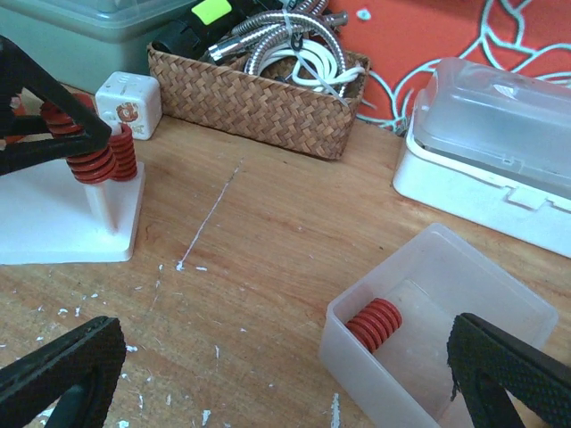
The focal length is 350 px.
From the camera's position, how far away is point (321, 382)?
0.845 ft

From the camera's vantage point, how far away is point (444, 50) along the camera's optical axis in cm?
47.8

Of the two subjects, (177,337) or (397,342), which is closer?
(177,337)

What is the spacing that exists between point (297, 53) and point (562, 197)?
334 mm

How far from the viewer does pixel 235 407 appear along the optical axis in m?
0.24

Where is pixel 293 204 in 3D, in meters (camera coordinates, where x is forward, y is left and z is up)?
(0.386, -0.012, 0.008)

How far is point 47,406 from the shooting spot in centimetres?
6.8

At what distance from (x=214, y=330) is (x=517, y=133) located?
0.34 m

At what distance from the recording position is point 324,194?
1.332 feet

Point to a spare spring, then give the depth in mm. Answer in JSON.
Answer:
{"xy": [373, 323], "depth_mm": 263}

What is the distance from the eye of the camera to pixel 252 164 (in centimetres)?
42.2

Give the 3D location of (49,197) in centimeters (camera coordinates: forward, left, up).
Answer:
(31.7, 21.6, 1.4)

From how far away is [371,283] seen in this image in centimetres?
26.0

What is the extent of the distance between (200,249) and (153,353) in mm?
101

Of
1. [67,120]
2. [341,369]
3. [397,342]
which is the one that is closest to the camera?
[67,120]

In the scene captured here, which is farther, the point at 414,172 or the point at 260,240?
the point at 414,172

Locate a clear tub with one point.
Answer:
(419, 242)

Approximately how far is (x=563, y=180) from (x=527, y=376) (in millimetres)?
369

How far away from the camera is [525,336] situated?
24.8cm
